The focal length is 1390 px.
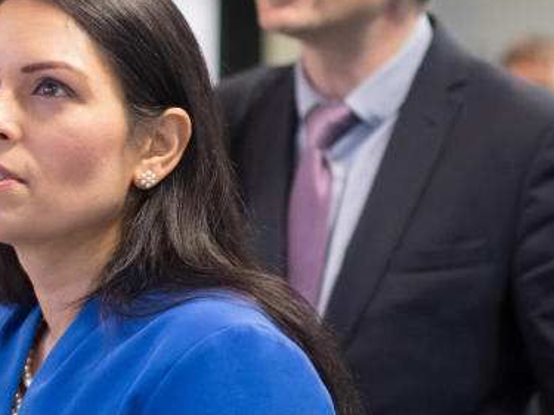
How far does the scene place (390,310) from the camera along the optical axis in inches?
65.0

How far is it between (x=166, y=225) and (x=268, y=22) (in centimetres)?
61

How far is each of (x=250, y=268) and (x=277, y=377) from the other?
201mm

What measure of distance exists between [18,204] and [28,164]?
0.04 metres

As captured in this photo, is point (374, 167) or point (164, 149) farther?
point (374, 167)

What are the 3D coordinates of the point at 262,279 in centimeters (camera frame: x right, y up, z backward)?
(-1, -7, -126)

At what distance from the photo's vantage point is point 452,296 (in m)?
1.66

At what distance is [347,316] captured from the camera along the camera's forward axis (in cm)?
165

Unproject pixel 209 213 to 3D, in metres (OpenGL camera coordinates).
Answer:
(-0.06, -0.01, -1.31)

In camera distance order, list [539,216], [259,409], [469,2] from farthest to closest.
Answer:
[469,2] > [539,216] > [259,409]

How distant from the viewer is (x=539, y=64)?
3389mm

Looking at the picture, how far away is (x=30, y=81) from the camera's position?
4.08 feet

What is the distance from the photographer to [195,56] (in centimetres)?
132

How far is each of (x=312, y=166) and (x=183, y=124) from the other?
531 millimetres

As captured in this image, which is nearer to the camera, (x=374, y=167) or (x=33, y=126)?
(x=33, y=126)

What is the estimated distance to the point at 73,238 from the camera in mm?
1265

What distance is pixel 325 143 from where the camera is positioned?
71.7 inches

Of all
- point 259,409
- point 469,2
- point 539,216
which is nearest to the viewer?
point 259,409

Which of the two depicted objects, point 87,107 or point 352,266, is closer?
point 87,107

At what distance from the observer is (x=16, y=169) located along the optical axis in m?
1.21

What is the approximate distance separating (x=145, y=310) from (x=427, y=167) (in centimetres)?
63

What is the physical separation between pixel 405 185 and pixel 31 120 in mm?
620

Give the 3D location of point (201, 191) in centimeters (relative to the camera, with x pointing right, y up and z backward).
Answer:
(-7, 1, -130)
